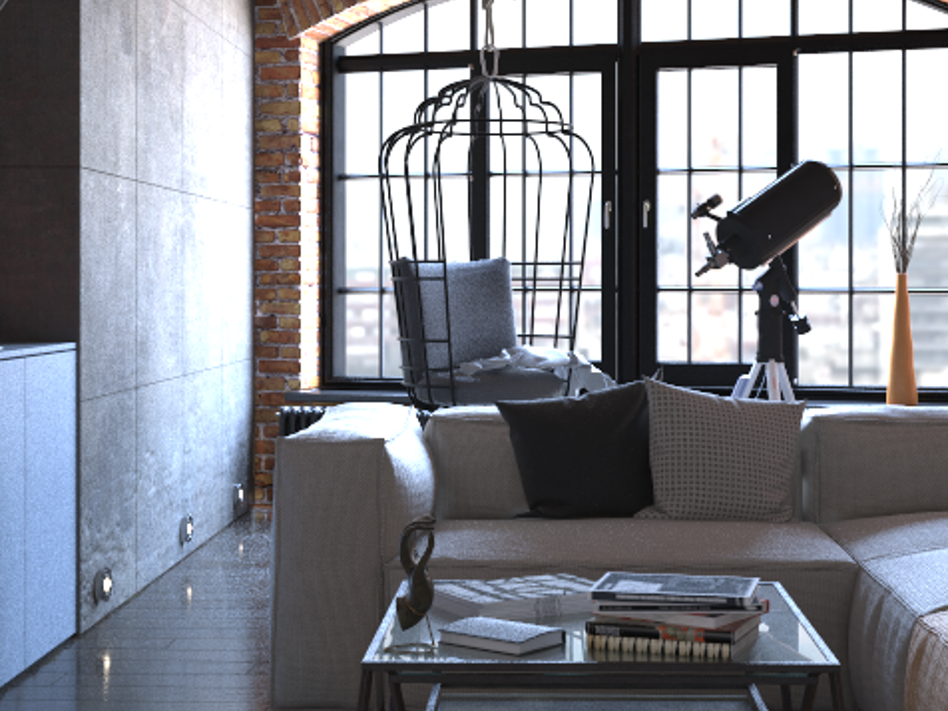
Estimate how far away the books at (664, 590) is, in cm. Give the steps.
Endpoints: (590, 590), (756, 592)
Physical span ~ 27.9 cm
Apparent span = sqrt((756 - 590)**2 + (592 - 590)**2) = 166 px
Focal length ~ 1770 px
Distance from the camera = focal length * physical span / apparent span = 1770 * 27.9 / 166 = 297.5 cm
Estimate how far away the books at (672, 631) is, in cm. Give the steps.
Endpoints: (588, 634), (759, 633)
Physical span ~ 28.7 cm
Apparent span = sqrt((759 - 588)**2 + (634 - 633)**2) = 171 px
Distance from the camera = focal length * physical span / apparent span = 1770 * 28.7 / 171 = 297.1 cm
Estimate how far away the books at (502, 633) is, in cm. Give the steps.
Endpoints: (443, 628), (563, 645)
Physical span ~ 20.3 cm
Apparent span = sqrt((563 - 443)**2 + (645 - 628)**2) = 121 px
Distance from the camera = focal length * physical span / apparent span = 1770 * 20.3 / 121 = 297.0 cm
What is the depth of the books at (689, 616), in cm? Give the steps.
Endpoints: (590, 619), (761, 617)
Physical span ~ 29.1 cm
Apparent span = sqrt((761 - 590)**2 + (619 - 617)**2) = 171 px
Distance from the camera = focal length * physical span / apparent span = 1770 * 29.1 / 171 = 301.2 cm
